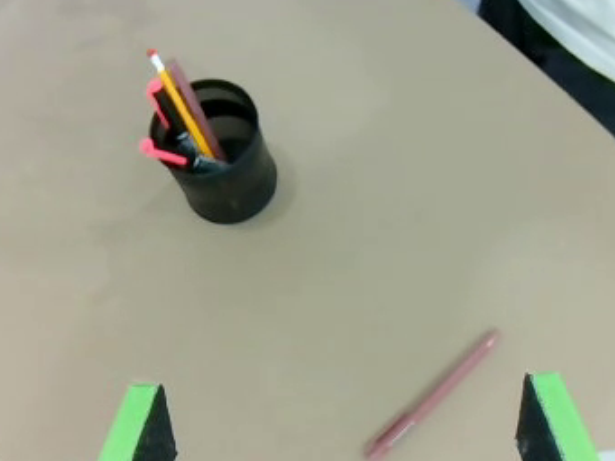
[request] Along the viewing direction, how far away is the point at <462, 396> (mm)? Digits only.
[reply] 483
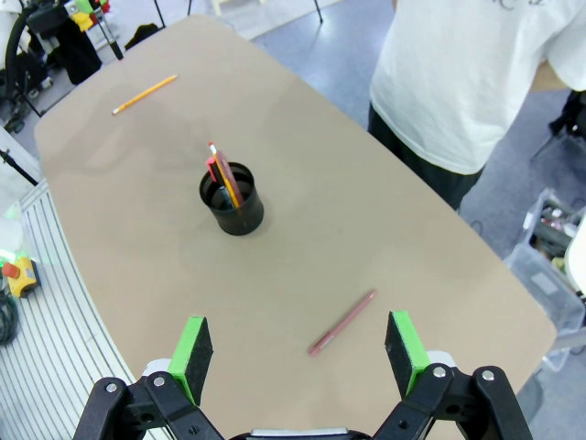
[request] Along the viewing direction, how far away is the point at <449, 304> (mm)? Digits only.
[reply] 481
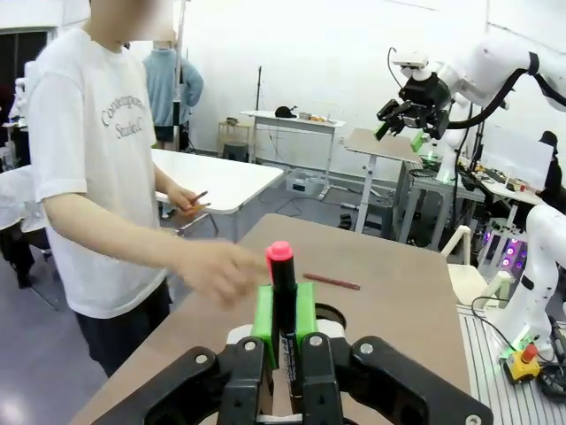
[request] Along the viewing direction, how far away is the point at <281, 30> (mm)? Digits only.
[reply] 3834
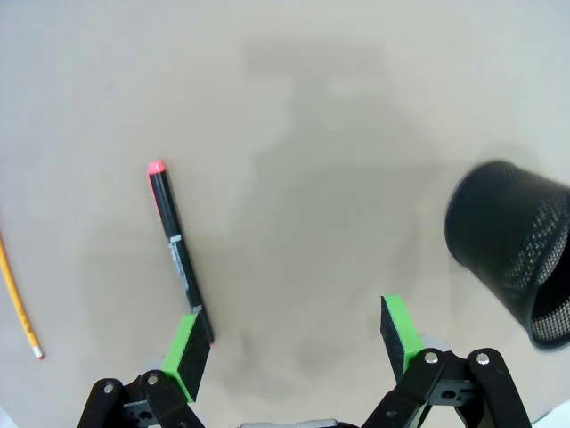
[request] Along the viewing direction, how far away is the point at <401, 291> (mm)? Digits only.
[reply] 216
